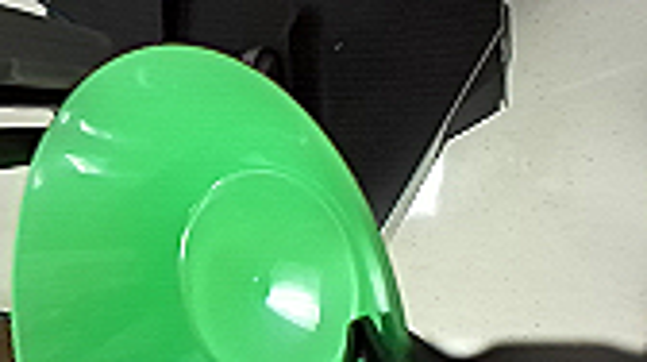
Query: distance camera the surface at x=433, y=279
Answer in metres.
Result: 0.742m.
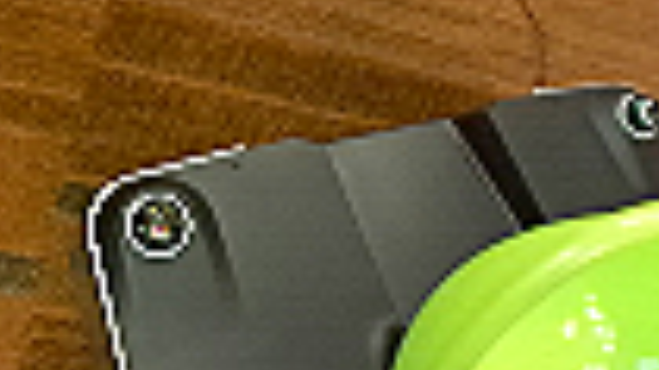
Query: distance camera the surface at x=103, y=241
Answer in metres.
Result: 0.440m.
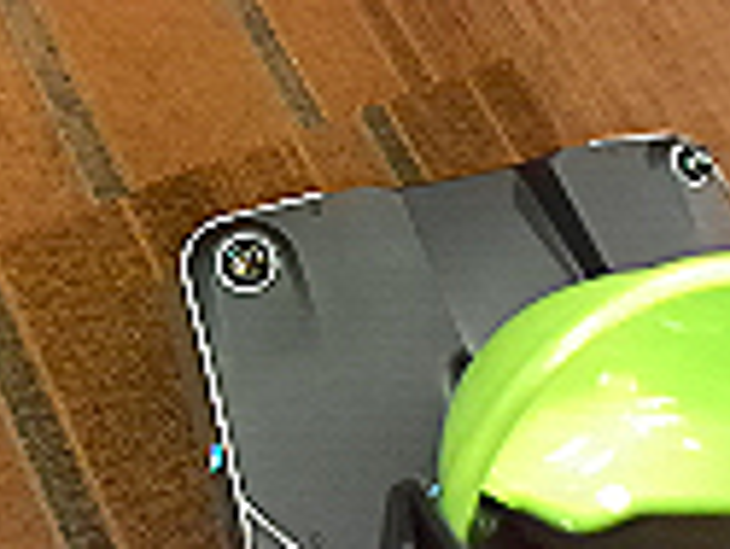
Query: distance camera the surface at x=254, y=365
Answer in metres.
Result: 0.447m.
